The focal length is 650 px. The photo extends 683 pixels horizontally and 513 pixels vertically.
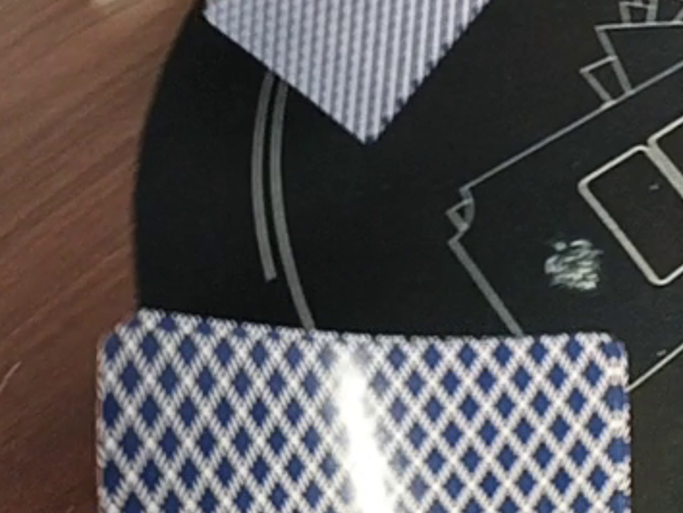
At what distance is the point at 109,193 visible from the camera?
231 mm

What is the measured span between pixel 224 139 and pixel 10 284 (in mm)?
97

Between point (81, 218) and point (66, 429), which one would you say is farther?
point (81, 218)

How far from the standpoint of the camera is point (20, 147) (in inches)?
9.63

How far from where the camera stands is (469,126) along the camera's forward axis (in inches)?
8.88

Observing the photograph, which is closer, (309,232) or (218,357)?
(218,357)

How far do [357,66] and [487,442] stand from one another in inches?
4.69

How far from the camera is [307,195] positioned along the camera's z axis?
0.723ft

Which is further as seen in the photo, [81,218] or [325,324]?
[81,218]

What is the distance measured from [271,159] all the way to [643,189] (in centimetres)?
13.2

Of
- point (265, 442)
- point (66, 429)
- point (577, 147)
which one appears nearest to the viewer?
point (265, 442)

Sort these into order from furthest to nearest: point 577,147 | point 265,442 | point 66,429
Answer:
1. point 577,147
2. point 66,429
3. point 265,442

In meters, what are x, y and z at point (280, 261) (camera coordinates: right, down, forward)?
(-0.020, 0.002, 0.212)

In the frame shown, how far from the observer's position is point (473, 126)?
225mm

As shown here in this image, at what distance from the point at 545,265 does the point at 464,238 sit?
28mm

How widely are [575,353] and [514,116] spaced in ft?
0.559

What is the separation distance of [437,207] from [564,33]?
0.314ft

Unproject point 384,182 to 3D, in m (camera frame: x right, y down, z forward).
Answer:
(0.015, -0.025, 0.220)

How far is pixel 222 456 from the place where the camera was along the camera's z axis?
0.063 metres

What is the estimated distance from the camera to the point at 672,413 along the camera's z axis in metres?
0.181

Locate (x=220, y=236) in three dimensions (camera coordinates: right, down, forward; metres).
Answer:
(-0.041, -0.007, 0.217)

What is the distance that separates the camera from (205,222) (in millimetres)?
220

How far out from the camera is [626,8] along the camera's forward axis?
24.3cm
